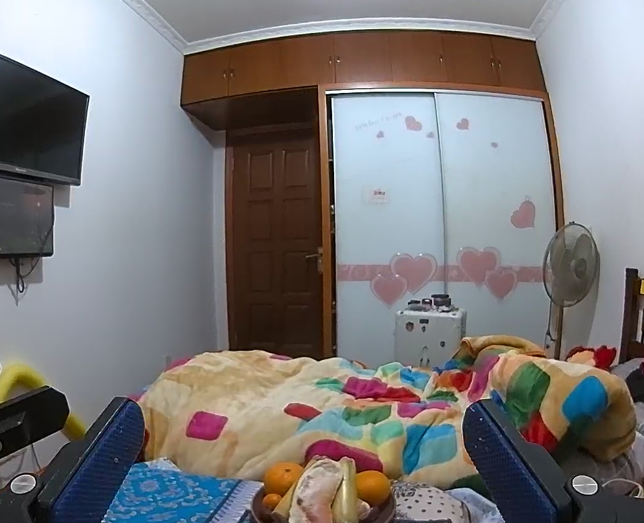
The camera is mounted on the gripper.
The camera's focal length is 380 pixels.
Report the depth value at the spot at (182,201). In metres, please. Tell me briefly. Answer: It's roughly 2.61 m from the lens.
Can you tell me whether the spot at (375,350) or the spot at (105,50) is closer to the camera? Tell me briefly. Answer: The closer one is the spot at (105,50).
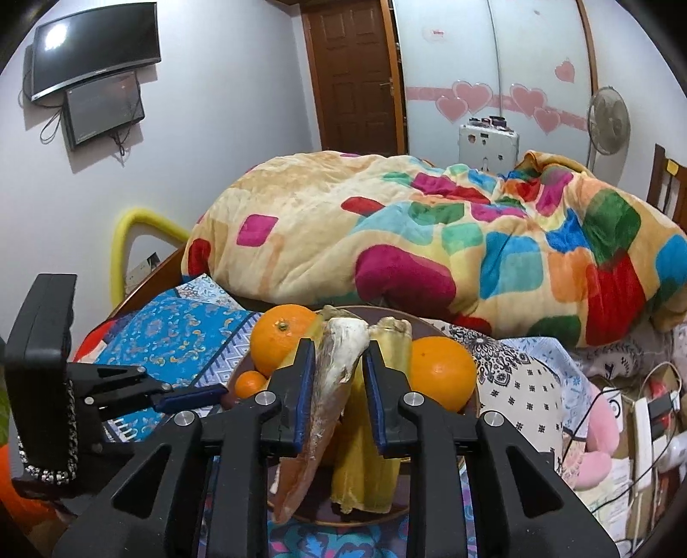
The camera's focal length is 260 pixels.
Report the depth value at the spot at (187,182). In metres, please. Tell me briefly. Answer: It's roughly 1.27 m from the lens.
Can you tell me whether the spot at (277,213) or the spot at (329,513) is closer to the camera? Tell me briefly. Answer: The closer one is the spot at (329,513).
